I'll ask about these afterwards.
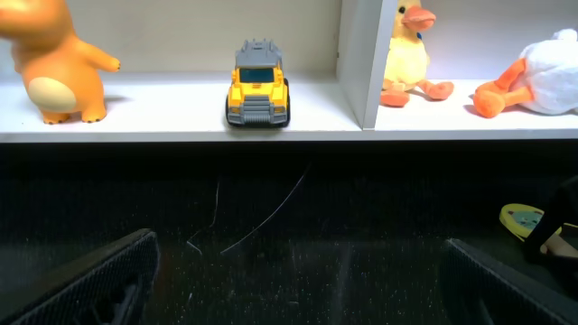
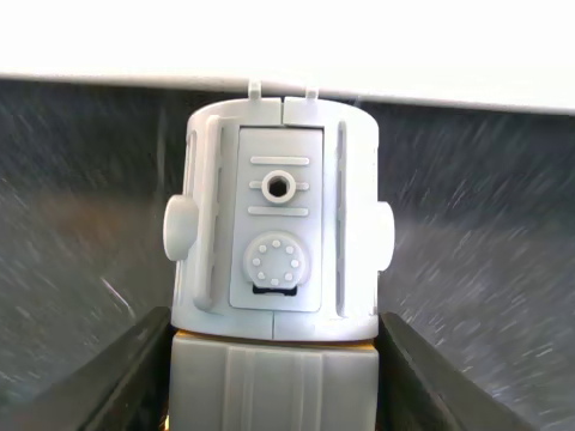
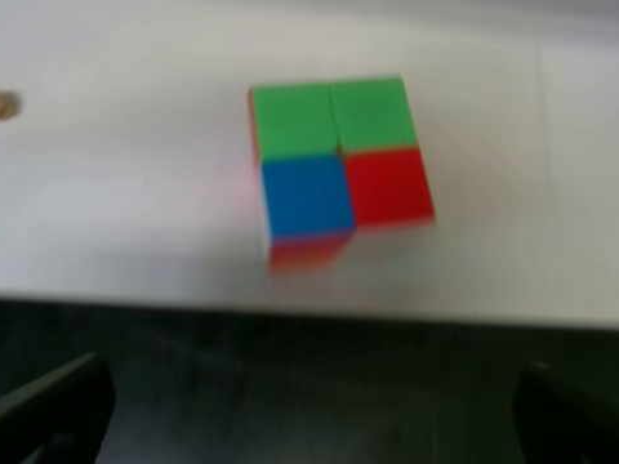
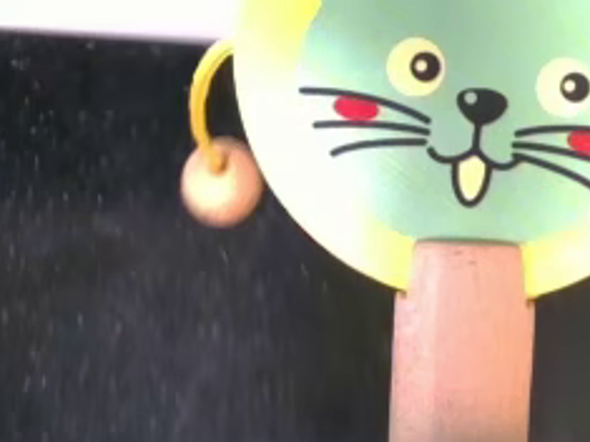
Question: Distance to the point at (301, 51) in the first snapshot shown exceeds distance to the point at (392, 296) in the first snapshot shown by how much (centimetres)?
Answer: 19.0 cm

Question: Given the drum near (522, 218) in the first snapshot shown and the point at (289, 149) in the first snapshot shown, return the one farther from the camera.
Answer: The point at (289, 149) in the first snapshot shown

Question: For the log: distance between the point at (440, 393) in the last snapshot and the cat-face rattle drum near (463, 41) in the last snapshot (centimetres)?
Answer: 3.5 cm

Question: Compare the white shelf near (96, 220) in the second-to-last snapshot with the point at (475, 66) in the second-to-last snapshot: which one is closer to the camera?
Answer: The white shelf near (96, 220) in the second-to-last snapshot

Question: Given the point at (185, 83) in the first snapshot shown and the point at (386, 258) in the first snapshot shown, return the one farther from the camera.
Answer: The point at (185, 83) in the first snapshot shown

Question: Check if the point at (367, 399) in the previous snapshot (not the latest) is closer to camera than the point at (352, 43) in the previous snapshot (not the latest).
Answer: No

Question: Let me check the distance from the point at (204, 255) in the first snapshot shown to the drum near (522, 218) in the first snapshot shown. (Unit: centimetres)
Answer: 32.5 cm

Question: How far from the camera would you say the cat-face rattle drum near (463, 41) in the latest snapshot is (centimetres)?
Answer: 7.9 cm

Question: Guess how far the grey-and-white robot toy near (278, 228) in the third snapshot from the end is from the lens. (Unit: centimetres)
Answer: 8.3 cm

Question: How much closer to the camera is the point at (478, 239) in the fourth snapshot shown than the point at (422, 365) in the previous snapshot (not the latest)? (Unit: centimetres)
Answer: 17.1 cm

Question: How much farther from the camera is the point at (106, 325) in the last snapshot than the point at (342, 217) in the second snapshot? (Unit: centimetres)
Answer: 16.5 cm

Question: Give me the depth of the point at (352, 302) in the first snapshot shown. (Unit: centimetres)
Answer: 23.9 cm

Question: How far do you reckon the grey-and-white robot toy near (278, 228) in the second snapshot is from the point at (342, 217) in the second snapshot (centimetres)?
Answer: 1.3 cm

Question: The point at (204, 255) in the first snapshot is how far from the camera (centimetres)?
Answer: 28.1 cm

